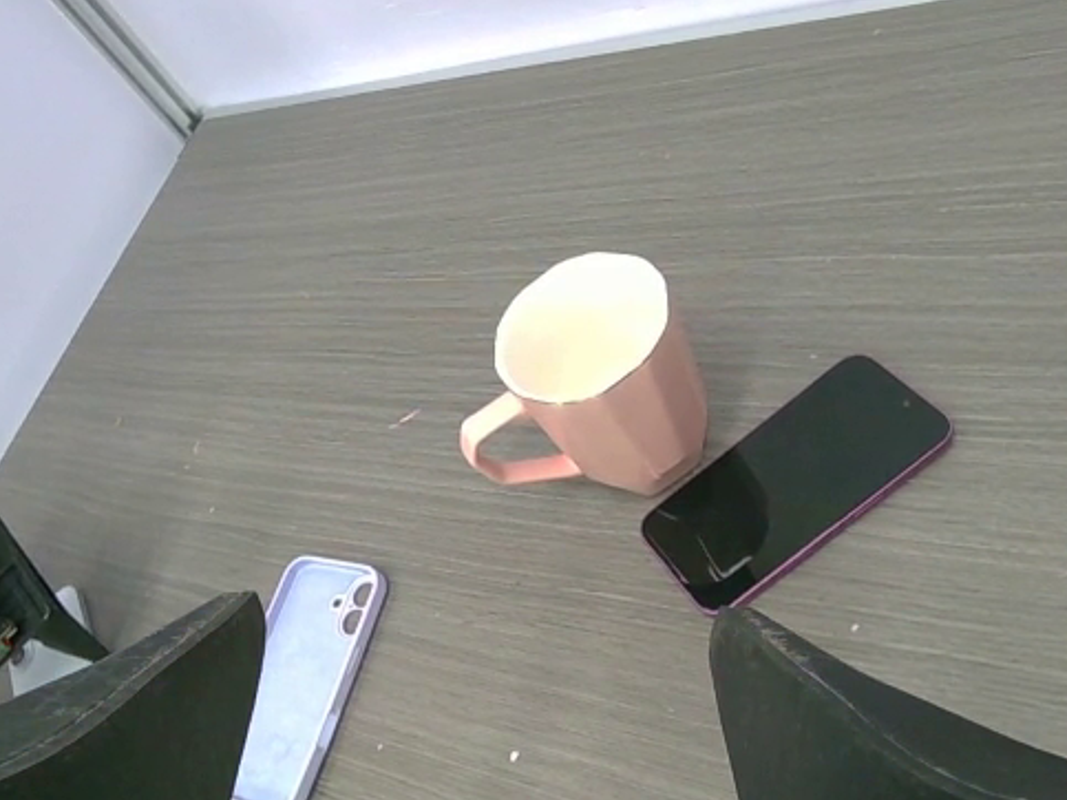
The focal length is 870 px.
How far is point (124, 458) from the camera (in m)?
0.68
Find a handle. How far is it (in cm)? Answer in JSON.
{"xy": [506, 409], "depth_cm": 39.8}
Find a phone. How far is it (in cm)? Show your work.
Location: (856, 434)
Edges: (674, 577), (912, 389)
Apparent size = sqrt((912 - 674)^2 + (577 - 389)^2) = 303 px
Real size: about 14.4 cm
Distance from the camera = focal length * real size / apparent size = 870 * 14.4 / 303 = 41.3 cm
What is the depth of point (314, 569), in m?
0.54
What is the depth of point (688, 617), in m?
0.42
